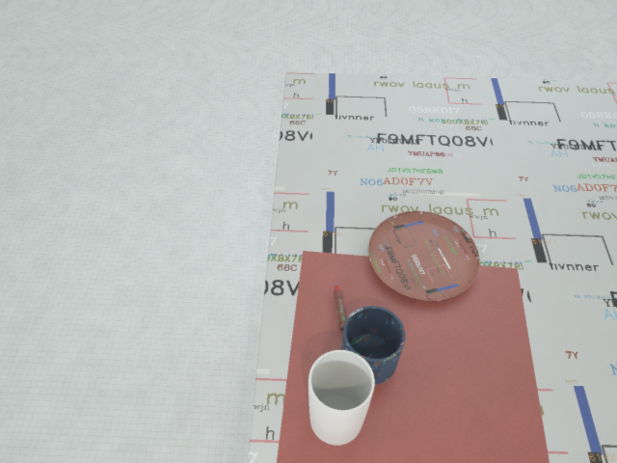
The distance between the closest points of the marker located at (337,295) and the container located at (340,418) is 10.2 cm.
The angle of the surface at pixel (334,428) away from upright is 2°.
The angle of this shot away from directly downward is 38°.
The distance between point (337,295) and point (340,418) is 25.9 cm.
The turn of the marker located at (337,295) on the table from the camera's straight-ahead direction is 8°.
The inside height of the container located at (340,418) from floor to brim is 13.2 cm.
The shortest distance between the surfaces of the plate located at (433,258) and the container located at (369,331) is 7.9 cm.
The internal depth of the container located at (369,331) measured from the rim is 7.9 cm.
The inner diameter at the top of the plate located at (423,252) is 19.0 cm.
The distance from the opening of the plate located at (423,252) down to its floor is 1.0 cm.
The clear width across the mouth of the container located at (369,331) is 8.1 cm.
